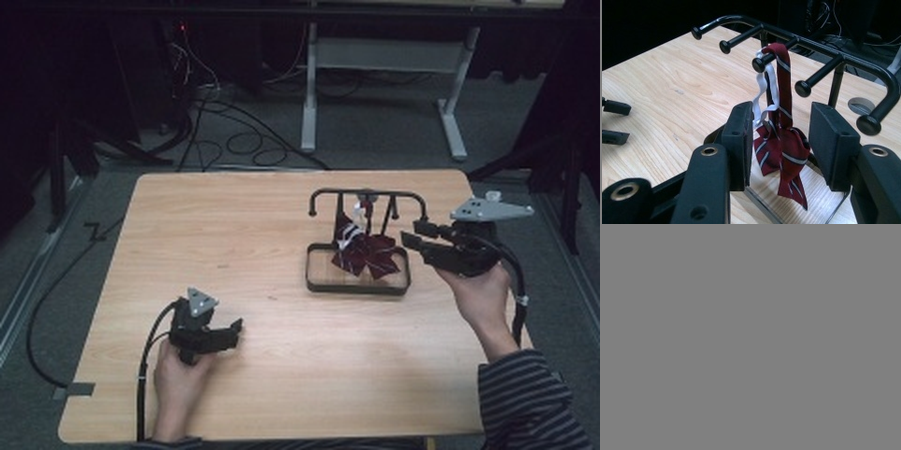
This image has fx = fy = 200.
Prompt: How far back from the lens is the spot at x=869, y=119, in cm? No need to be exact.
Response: That's 11 cm.

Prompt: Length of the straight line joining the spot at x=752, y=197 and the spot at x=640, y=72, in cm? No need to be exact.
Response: They're about 43 cm apart.

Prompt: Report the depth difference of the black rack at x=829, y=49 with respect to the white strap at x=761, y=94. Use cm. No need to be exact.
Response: Estimated -6 cm.

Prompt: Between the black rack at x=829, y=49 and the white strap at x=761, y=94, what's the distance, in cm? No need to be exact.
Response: 9 cm

